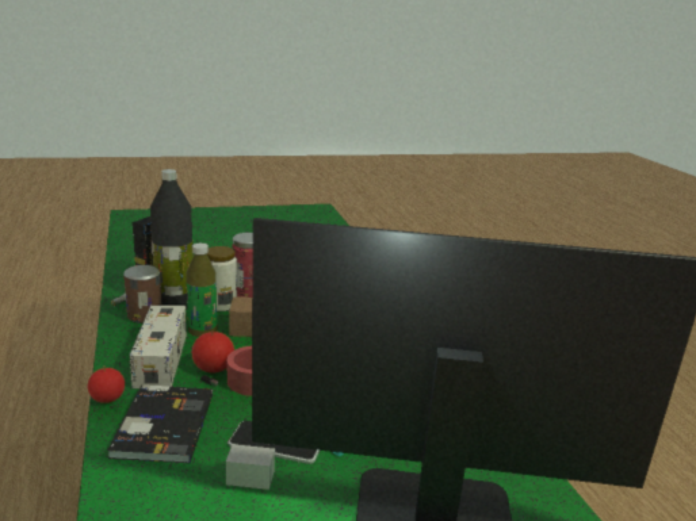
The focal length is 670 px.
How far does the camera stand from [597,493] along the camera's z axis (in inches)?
79.70

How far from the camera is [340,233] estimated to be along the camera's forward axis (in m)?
0.798

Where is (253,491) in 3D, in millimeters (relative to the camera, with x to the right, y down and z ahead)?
(-139, 342, 972)

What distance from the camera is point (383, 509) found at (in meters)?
0.942

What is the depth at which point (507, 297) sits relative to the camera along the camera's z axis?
807 millimetres

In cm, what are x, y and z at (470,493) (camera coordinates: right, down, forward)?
(18.2, 34.7, 98.6)

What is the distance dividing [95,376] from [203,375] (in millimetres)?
196

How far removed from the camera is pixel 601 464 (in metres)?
0.881

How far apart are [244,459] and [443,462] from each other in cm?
29.7

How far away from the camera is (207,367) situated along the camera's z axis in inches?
48.67

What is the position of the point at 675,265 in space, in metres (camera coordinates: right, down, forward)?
(0.373, 0.007, 0.773)

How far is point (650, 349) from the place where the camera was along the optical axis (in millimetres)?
814

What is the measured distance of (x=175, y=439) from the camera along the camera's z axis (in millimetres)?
1049

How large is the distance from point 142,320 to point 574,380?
93.3 centimetres

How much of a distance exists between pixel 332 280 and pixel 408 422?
226mm

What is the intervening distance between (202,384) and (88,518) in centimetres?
36.1

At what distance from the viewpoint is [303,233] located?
803mm
